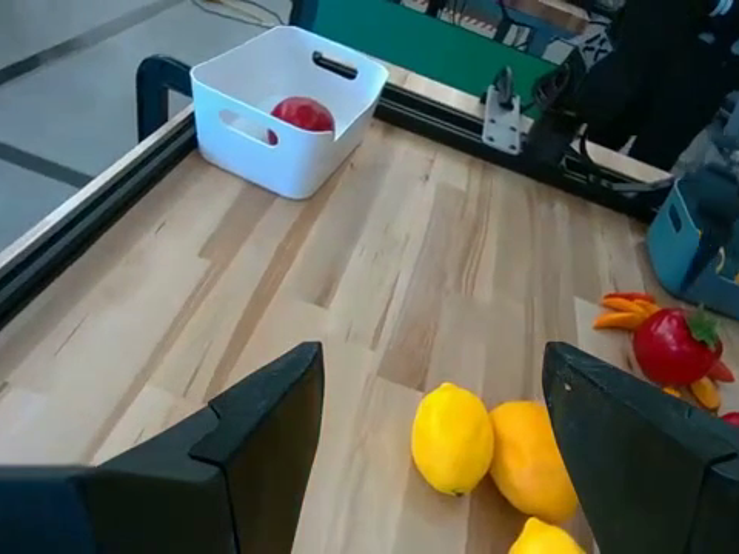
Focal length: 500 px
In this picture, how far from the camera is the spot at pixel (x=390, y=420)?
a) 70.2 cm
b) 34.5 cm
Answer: b) 34.5 cm
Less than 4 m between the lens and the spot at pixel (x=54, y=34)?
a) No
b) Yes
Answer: b) Yes
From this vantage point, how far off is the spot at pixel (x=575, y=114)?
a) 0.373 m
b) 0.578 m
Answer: b) 0.578 m
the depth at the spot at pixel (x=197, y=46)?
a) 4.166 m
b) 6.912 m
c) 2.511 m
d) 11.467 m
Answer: c) 2.511 m
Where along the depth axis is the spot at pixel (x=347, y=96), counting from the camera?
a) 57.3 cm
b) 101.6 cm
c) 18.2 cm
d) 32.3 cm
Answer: a) 57.3 cm
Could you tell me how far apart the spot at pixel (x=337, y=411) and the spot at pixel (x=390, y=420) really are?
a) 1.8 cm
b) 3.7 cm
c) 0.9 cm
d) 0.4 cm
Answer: b) 3.7 cm
